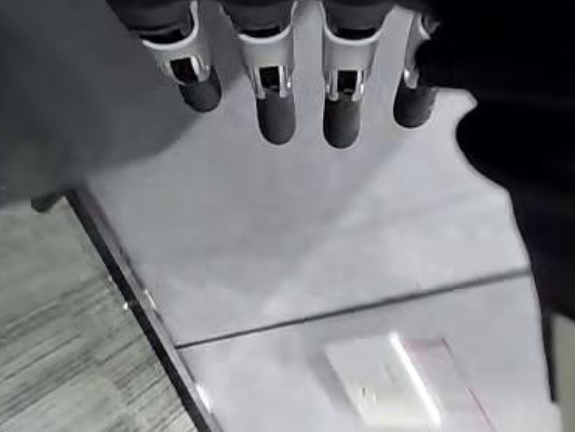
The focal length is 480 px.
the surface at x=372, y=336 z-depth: 409mm.
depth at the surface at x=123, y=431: 649mm.
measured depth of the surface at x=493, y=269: 313mm.
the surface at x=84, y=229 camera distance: 682mm.
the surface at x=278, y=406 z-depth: 535mm.
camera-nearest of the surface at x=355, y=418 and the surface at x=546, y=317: The surface at x=546, y=317.
